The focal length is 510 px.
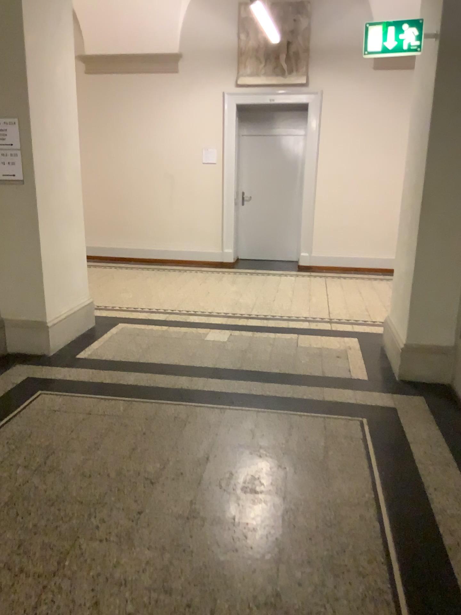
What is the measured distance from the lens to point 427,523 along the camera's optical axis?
84.1 inches

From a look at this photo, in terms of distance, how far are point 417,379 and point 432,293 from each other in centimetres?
62

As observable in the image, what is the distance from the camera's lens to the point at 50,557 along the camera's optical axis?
193 cm

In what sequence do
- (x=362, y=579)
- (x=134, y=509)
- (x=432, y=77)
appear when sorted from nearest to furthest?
(x=362, y=579), (x=134, y=509), (x=432, y=77)

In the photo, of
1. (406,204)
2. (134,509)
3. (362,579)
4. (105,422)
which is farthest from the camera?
(406,204)

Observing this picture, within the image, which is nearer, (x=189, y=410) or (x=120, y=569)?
(x=120, y=569)

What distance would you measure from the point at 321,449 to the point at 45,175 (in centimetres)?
281

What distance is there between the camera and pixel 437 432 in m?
2.88

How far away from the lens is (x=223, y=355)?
406cm

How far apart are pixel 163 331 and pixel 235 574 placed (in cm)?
290

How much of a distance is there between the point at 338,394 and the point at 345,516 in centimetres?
126

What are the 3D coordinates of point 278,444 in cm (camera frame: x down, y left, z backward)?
(77, -26, -273)

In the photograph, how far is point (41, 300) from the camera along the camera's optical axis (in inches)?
153

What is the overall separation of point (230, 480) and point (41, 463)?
37.3 inches

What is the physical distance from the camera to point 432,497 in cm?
230

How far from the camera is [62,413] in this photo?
3.05 meters

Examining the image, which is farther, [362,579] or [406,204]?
[406,204]

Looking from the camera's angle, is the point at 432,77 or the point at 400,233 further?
the point at 400,233

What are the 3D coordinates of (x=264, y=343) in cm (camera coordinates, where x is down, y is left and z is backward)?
(36, -29, -434)

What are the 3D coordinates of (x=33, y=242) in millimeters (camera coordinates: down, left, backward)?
(-434, 1464, -3807)

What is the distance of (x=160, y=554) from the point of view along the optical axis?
6.36ft

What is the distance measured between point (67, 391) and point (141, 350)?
876mm

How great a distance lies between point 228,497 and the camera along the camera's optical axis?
2289 mm
